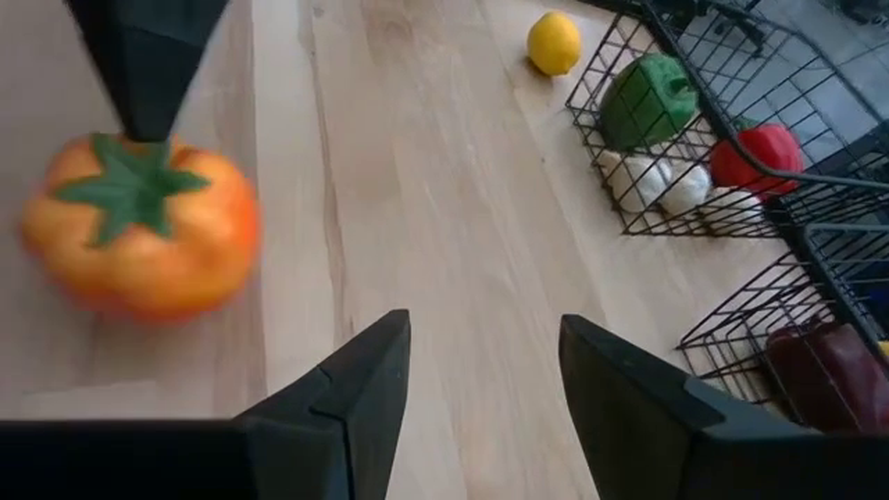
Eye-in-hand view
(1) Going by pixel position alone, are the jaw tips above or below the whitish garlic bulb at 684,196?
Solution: The jaw tips appear below the whitish garlic bulb at 684,196 in the image.
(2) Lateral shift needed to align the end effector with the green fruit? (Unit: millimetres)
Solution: About 171 mm right.
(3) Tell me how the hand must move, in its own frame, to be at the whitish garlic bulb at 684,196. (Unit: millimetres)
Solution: The gripper should go 195 mm right, 35 mm down and 289 mm forward.
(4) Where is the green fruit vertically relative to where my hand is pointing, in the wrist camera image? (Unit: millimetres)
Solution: Jog 42 mm up.
